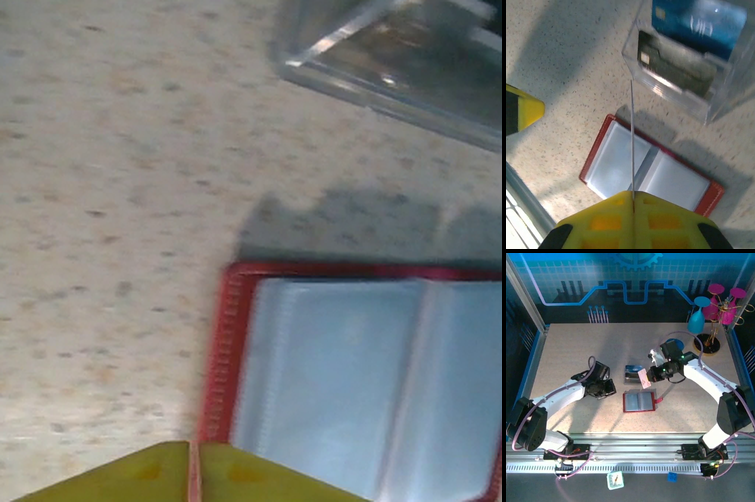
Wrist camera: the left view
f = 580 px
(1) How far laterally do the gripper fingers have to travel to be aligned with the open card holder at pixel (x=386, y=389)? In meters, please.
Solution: Right 0.066 m.
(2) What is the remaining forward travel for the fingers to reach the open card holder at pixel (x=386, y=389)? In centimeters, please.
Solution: 8.8 cm.
